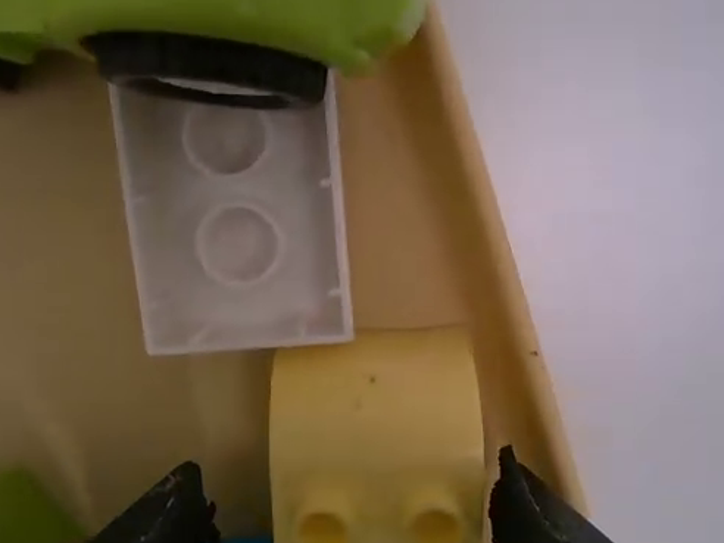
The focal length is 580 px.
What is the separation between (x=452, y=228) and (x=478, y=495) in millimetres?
43

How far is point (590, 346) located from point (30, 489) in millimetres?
107

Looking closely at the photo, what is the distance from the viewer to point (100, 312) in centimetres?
10.1

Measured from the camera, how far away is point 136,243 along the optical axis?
89 millimetres

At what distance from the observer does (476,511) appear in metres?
0.08

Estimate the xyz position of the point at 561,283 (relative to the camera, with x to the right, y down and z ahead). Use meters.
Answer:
(0.035, 0.002, 0.103)

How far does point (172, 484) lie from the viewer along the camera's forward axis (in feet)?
0.26

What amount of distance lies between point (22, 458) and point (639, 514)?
119 millimetres

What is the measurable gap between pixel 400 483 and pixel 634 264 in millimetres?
57

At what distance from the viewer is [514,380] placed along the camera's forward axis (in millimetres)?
103

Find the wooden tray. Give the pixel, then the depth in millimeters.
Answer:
(502, 283), 100 millimeters

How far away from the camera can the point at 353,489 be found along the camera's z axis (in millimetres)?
81

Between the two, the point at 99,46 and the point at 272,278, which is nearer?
the point at 99,46

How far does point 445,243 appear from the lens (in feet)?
0.32

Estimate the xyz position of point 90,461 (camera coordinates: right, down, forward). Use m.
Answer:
(-0.052, 0.036, 0.106)

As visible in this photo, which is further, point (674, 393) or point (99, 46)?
point (674, 393)

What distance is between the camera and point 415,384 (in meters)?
0.09
